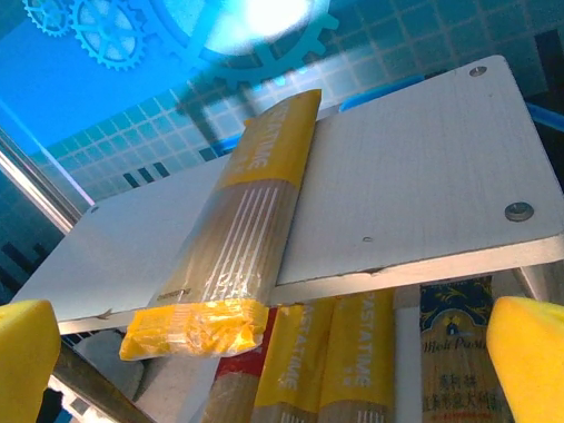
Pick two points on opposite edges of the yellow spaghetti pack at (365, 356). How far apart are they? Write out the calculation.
Real size ~ 7.6 cm
Edge pixels: (328, 355), (394, 357)
Size in pixels = sqrt((394 - 328)**2 + (357 - 355)**2) = 66 px
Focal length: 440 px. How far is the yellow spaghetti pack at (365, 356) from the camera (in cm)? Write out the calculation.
Distance from the camera = focal length * real size / size in pixels = 440 * 7.6 / 66 = 50.7 cm
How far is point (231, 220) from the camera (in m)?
0.29
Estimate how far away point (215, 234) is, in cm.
28.8
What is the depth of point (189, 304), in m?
0.24
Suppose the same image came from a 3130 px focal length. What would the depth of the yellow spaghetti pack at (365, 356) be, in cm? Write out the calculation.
Distance from the camera = focal length * real size / size in pixels = 3130 * 7.6 / 66 = 360.4 cm
